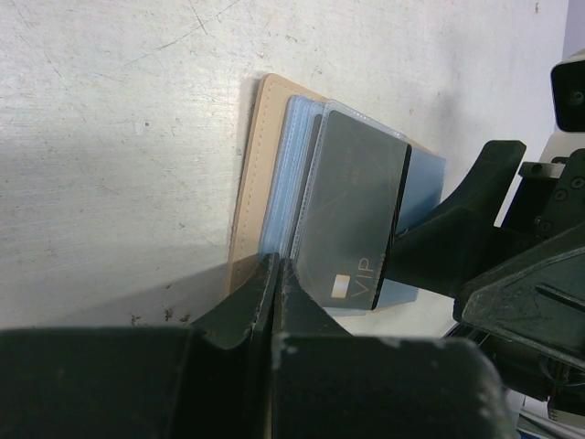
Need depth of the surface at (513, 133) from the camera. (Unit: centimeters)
40.0 centimeters
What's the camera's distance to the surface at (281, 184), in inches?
5.8 inches
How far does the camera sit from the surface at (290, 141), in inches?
5.7 inches
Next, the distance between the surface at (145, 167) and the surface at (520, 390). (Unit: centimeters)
44.8 centimeters
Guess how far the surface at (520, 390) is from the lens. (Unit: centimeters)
38.5 centimeters
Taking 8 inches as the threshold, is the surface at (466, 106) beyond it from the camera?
Yes
